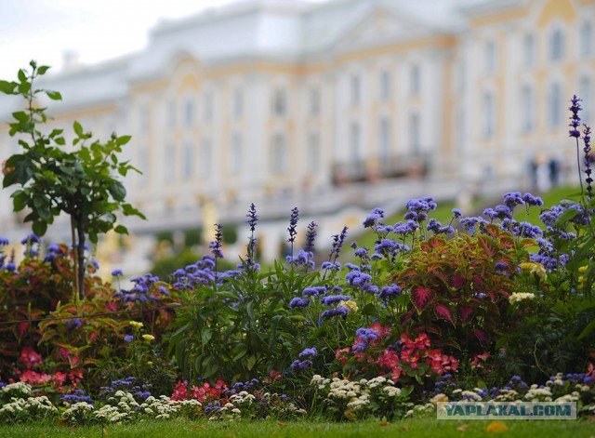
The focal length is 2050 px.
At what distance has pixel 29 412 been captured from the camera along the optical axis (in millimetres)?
11406

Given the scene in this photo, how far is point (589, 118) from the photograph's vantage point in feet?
197

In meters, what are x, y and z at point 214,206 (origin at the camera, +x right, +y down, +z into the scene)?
(-2.65, -0.39, 65.29)

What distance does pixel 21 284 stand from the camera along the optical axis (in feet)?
43.3

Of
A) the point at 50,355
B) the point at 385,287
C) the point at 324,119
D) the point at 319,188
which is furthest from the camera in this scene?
the point at 324,119

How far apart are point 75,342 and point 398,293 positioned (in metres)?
2.76

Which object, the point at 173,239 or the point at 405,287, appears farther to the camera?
the point at 173,239

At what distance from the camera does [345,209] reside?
180 ft

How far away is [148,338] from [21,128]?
1943 millimetres

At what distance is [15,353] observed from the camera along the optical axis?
12.5 meters

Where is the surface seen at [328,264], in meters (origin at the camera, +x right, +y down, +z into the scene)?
(0.18, 0.26, 11.60)

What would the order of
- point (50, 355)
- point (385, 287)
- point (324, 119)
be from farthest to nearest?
point (324, 119) > point (50, 355) > point (385, 287)

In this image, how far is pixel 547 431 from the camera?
863cm

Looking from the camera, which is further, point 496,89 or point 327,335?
point 496,89

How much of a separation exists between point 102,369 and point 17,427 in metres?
1.22

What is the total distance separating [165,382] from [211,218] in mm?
43561

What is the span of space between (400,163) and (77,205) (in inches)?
2183

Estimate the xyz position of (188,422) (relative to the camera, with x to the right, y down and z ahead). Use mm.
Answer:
(-556, 1036, 10417)

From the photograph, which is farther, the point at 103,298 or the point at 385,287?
the point at 103,298

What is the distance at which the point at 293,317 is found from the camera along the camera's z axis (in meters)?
11.1

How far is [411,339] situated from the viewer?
10.4 m

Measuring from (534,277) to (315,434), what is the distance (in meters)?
1.77

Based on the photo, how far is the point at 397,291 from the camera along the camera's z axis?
33.9 ft
